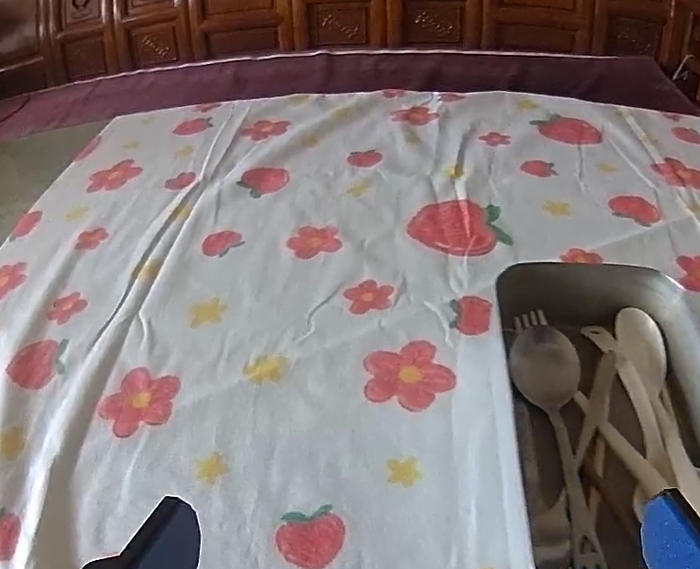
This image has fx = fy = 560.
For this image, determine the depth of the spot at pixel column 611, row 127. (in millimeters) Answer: 590 millimeters
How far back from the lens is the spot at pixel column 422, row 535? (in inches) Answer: 9.8 inches
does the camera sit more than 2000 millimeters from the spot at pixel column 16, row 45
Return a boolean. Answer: false
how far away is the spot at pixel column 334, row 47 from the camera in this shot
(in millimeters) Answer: 1250 millimeters
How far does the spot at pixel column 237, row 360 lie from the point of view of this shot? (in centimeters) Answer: 35.0 centimeters
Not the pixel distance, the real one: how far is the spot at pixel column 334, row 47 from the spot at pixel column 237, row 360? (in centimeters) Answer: 109.2 centimeters
